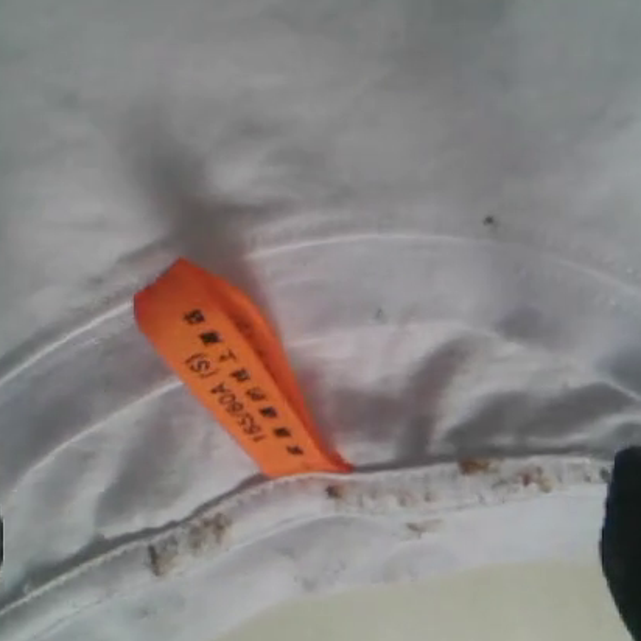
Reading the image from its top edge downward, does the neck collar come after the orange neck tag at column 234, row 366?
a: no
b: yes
b
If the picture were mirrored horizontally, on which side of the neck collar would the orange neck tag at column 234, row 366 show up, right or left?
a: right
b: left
a
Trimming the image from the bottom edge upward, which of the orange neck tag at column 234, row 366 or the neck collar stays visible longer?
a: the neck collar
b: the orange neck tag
b
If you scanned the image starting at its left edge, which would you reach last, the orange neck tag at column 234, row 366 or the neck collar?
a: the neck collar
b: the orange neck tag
a
